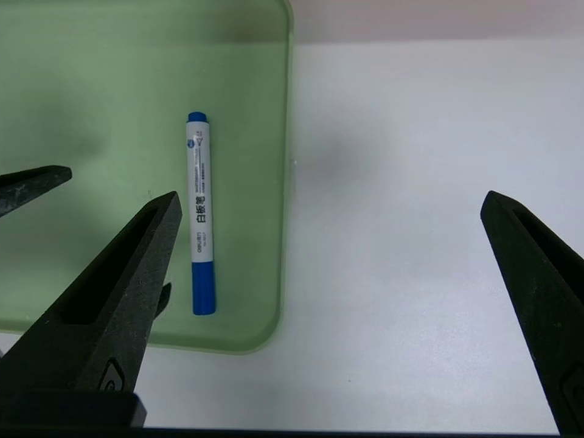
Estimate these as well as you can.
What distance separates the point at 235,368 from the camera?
Roughly 29.5 cm.
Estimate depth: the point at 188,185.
It's about 28.4 cm away.
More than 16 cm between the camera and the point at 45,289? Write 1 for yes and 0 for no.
1
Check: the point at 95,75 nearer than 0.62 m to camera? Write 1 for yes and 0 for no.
1
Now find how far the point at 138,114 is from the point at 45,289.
Estimated: 16.0 cm.
